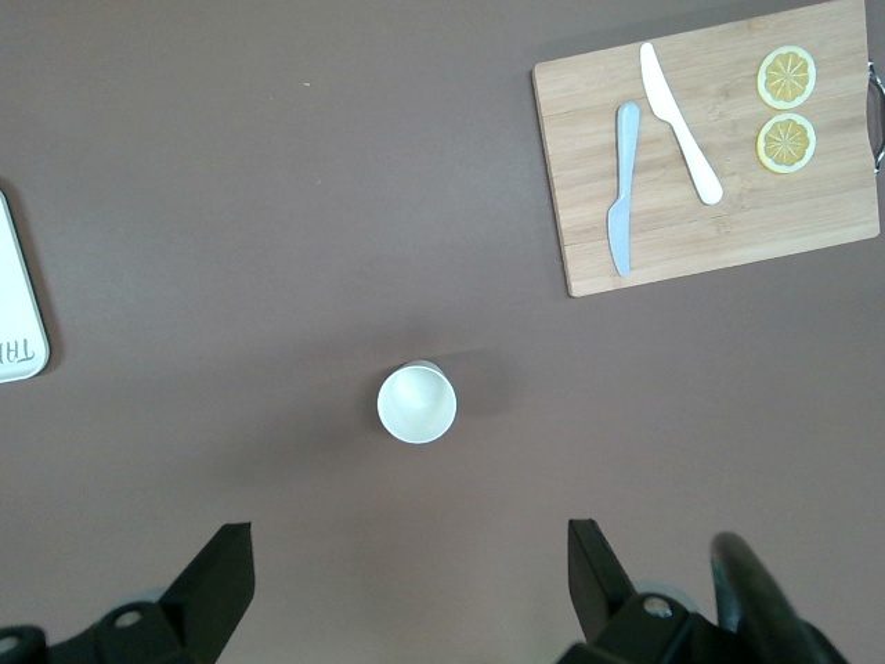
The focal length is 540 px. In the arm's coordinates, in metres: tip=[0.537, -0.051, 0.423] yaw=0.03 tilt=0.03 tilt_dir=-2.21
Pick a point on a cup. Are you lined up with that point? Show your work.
Cup: at (416, 397)
Spot straight below the gripper: (440, 333)
Offset right in the picture ≈ -0.026 m
Offset up in the picture ≈ -0.069 m
Picture right, in the arm's axes = (cos(yaw), sin(yaw)) = (cos(0.03), sin(0.03)) = (1.000, 0.030)
Picture up, in the arm's axes = (-sin(yaw), cos(yaw)) = (-0.030, 1.000)
Move = offset right * picture right + offset up * picture up = -0.026 * (1.000, 0.030) + (-0.069) * (-0.030, 1.000) = (-0.024, -0.070) m
New position = tip + move = (0.537, -0.051) + (-0.024, -0.070) = (0.513, -0.121) m
Length of the move = sqrt((-0.024)^2 + (-0.070)^2) = 0.074 m
Lined up (within 0.02 m)? 0.074 >= 0.02, so no
